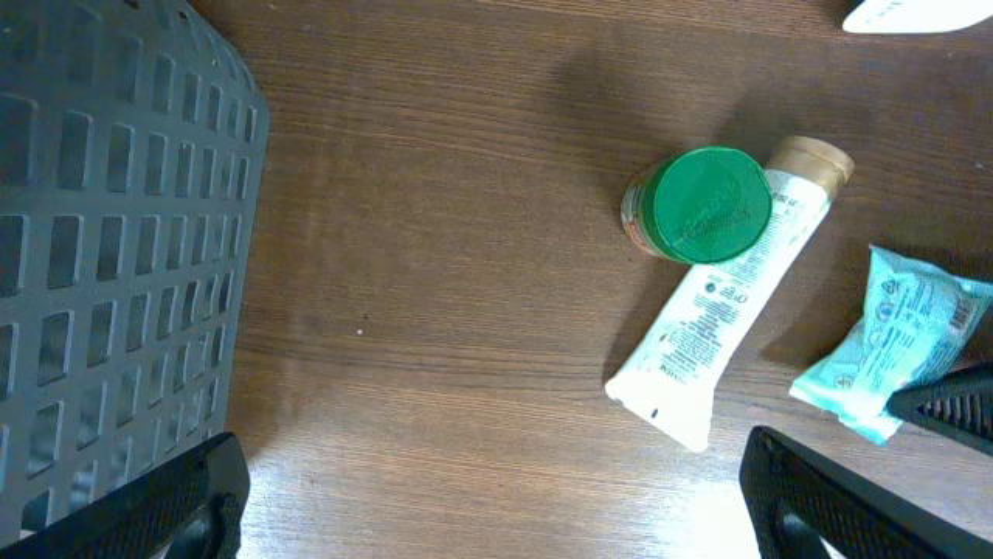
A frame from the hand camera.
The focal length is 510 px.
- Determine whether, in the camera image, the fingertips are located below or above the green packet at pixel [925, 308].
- below
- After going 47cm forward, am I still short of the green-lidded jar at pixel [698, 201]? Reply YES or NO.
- NO
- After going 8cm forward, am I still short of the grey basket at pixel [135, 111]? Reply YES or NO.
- YES
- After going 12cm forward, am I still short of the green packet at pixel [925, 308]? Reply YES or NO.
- YES
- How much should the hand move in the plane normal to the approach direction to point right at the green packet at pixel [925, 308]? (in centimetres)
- right 27.2cm, down 8.3cm
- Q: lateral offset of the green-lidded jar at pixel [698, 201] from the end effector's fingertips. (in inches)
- right 4.3in
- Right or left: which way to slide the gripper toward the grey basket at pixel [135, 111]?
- left
